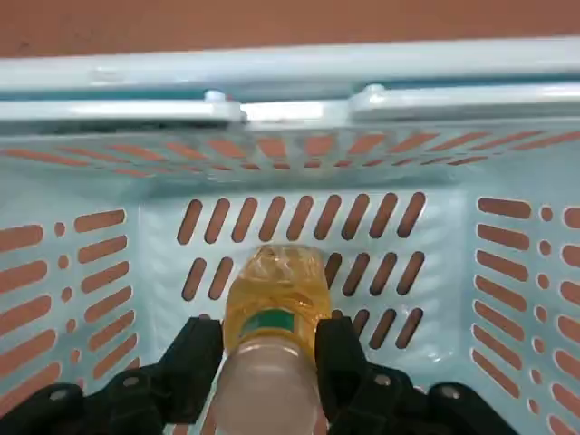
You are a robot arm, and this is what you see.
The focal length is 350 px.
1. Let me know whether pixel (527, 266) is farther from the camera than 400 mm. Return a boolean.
false
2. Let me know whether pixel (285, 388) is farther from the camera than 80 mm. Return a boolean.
true
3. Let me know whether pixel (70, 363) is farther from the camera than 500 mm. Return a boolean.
false
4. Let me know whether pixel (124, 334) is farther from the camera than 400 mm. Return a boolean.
false
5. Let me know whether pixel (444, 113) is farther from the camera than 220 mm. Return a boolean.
false
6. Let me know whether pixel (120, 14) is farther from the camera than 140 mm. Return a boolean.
true
